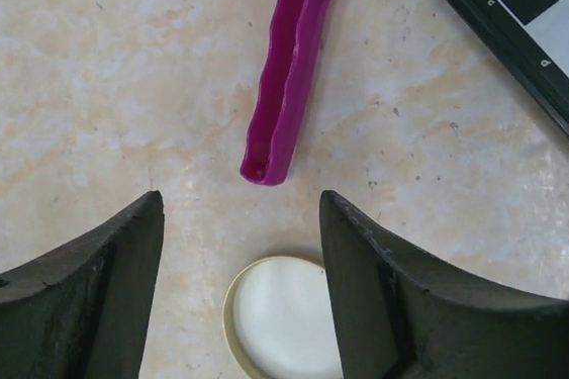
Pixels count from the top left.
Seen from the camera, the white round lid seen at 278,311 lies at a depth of 26.1 cm.
